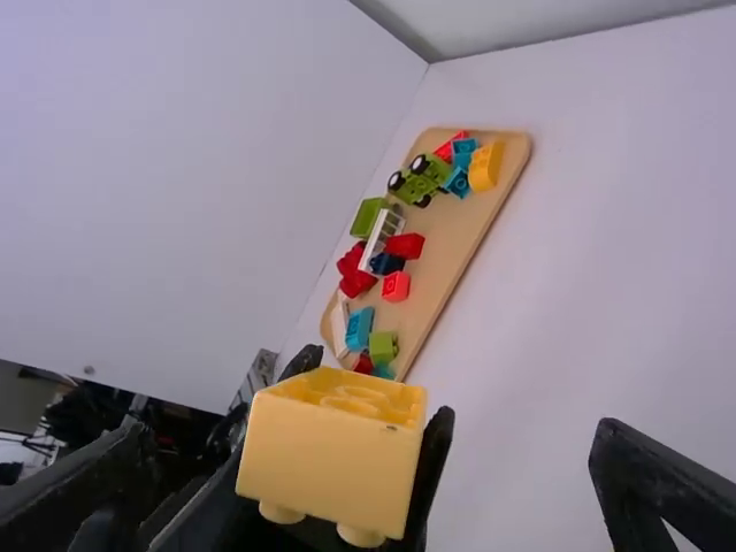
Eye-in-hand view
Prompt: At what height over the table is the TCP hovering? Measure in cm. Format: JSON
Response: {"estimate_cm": 27.4}

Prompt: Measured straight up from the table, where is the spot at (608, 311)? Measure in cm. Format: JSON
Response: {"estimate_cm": 0.0}

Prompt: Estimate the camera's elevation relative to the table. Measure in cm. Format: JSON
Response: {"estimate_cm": 33.3}

